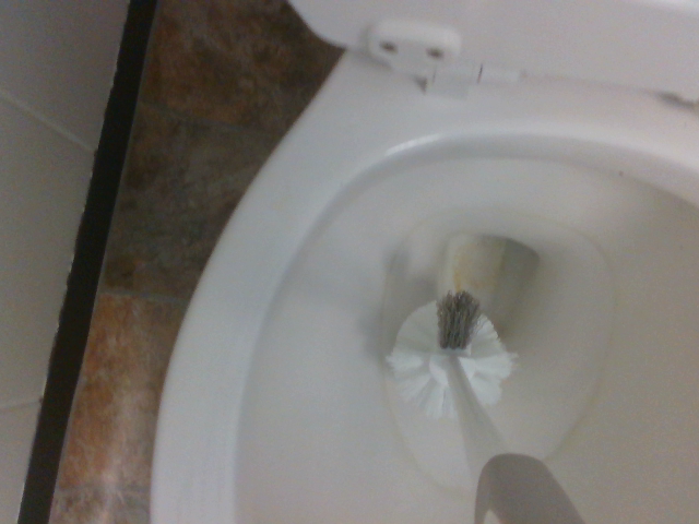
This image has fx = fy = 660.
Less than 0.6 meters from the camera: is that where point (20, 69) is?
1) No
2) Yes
2
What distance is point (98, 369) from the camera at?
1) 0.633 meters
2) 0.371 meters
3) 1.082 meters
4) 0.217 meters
1
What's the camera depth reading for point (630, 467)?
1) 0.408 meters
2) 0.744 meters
1
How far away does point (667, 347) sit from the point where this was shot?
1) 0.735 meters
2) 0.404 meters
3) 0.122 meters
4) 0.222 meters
2
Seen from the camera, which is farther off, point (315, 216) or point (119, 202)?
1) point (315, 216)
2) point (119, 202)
2
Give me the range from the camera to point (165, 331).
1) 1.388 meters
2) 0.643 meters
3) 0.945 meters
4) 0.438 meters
2
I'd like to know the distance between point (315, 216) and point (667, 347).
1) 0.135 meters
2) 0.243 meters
2
